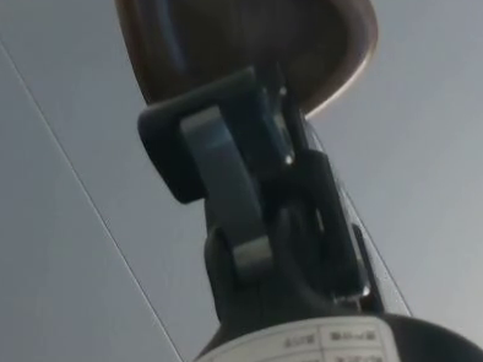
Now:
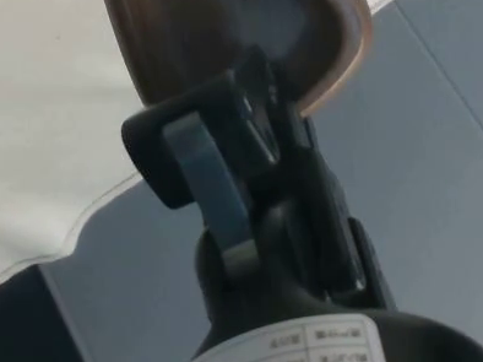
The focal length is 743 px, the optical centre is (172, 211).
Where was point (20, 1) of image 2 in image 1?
out of view
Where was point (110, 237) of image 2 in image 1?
out of view
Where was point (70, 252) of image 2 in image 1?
out of view
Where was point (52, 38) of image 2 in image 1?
out of view
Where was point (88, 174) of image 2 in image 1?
out of view
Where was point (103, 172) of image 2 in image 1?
out of view
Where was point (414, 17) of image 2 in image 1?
out of view
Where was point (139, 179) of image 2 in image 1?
out of view
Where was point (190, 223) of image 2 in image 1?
out of view
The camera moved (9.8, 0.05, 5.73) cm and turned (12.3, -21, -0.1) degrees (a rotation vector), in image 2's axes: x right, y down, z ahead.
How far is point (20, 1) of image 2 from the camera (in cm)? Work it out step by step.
In image 1: out of view, so can't triangulate
Estimated depth ≈ 35.4 cm
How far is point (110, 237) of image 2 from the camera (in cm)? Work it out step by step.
In image 1: out of view, so can't triangulate
Estimated depth ≈ 143.1 cm
